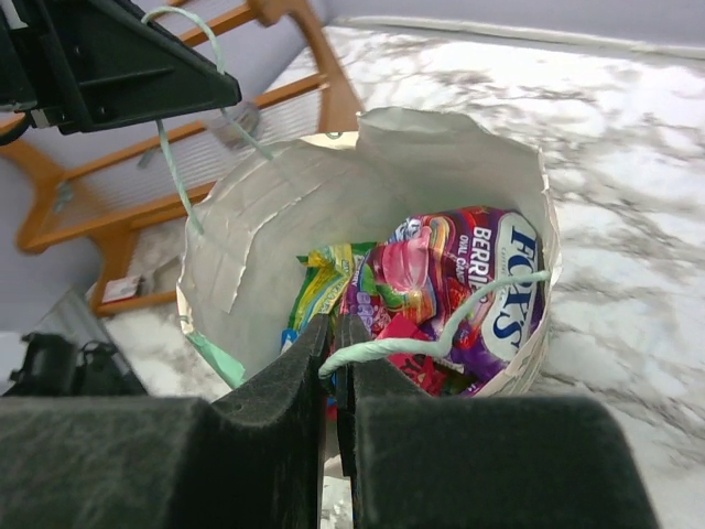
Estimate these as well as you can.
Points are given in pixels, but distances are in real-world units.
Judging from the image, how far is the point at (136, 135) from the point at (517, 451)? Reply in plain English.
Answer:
It's about 81.2cm.
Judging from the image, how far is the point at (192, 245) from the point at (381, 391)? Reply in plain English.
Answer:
It's about 22.1cm.
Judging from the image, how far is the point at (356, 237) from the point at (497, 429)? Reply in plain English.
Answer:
It's about 28.4cm.
